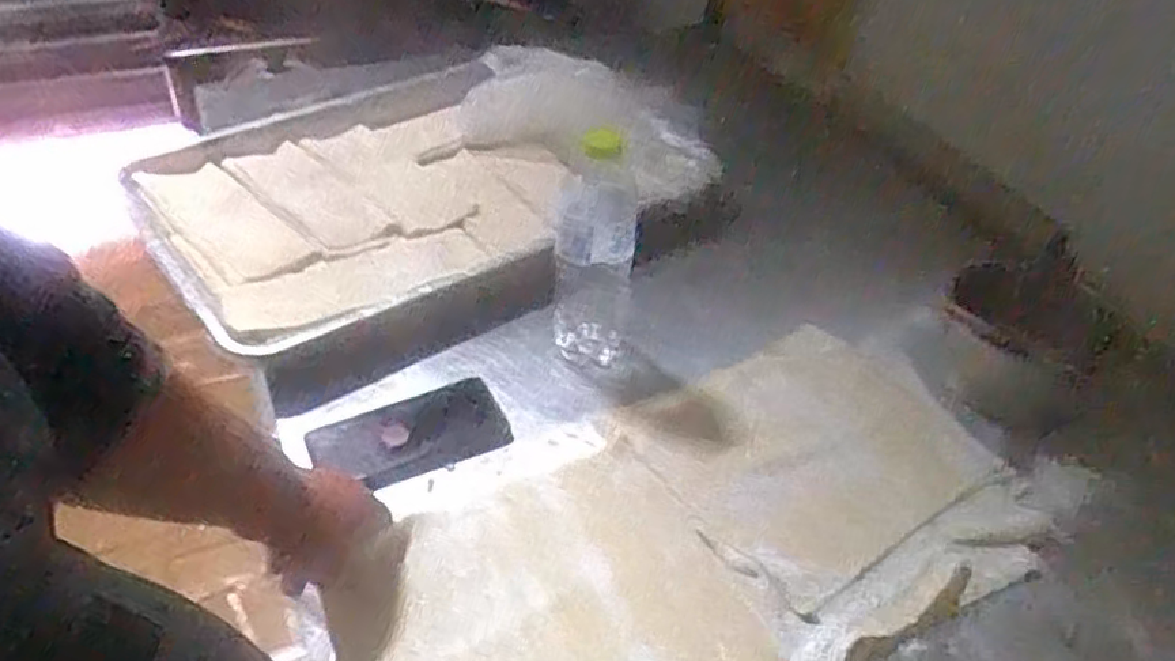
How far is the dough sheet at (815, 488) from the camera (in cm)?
80.8
